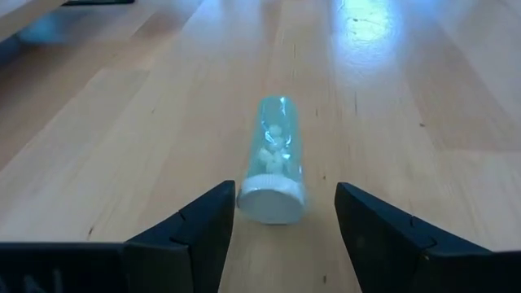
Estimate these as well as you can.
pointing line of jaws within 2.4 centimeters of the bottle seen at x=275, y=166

yes

